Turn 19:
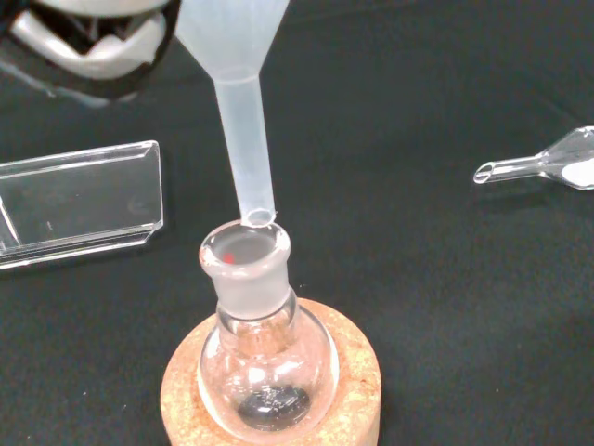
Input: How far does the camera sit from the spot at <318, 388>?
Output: ~7.5 inches
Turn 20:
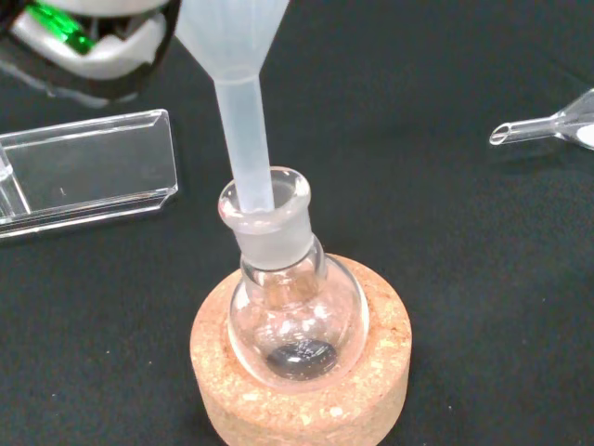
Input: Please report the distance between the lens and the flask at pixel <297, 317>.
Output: ~7.2 inches
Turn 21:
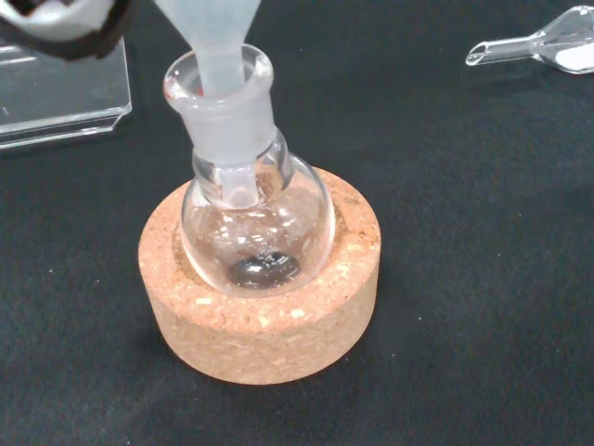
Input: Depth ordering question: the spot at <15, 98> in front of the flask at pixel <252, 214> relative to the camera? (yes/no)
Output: no
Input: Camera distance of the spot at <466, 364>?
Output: ~7.2 inches
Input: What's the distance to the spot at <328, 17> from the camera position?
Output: ~15.0 inches
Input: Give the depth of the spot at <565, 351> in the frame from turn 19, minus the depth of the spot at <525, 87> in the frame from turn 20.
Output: -5.8 inches
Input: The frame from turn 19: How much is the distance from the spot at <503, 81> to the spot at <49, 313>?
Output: ~14.1 inches
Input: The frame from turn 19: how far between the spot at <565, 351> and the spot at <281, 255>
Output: ~5.8 inches
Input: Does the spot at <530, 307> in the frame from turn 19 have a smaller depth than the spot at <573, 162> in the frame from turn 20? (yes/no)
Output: yes
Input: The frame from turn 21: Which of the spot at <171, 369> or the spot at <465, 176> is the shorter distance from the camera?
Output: the spot at <171, 369>
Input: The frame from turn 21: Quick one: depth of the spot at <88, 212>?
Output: ~9.5 inches
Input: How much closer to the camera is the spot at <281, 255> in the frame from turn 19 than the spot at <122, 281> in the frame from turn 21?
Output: 1.7 inches
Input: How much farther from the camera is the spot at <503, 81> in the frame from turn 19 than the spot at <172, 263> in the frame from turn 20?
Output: 6.6 inches
